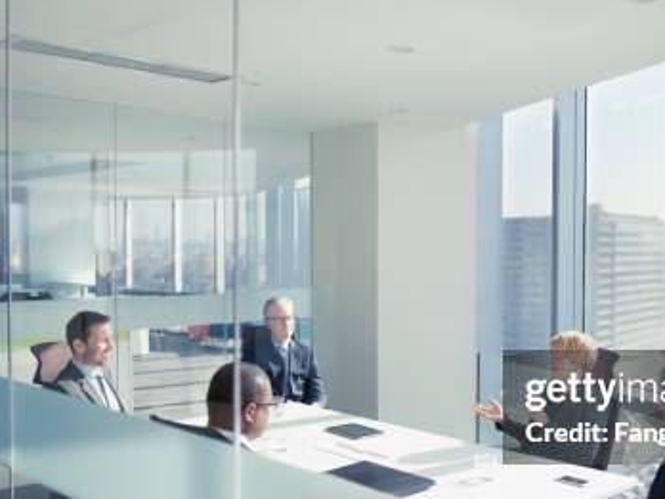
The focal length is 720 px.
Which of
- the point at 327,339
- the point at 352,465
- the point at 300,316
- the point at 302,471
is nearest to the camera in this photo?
the point at 302,471

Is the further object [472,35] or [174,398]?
[472,35]

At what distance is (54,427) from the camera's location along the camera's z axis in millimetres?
2534

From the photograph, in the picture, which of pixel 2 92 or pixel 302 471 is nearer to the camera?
pixel 302 471

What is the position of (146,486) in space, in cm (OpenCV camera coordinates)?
(-53, 68, 208)

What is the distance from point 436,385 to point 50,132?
3559 millimetres

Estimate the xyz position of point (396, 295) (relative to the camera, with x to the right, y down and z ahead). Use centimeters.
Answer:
(54, 39, 598)

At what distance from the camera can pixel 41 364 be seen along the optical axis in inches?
113

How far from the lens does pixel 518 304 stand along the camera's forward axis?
584 cm

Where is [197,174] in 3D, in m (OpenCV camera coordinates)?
(-0.52, -0.29, 2.87)

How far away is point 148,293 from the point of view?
3.20 m

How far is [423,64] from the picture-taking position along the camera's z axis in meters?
4.12

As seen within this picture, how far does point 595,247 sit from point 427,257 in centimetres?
137

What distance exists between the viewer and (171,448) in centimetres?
200

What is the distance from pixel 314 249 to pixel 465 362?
1626 mm

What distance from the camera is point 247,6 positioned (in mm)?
3255

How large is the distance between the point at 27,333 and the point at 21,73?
125cm

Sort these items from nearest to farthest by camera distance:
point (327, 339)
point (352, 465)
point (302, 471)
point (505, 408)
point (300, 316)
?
point (302, 471), point (352, 465), point (505, 408), point (300, 316), point (327, 339)

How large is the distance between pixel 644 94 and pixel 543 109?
4.06ft

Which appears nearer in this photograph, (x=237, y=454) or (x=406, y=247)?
(x=237, y=454)

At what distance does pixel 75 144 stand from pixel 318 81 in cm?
144

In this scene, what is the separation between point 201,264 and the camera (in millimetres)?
2817

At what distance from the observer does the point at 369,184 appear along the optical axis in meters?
5.83
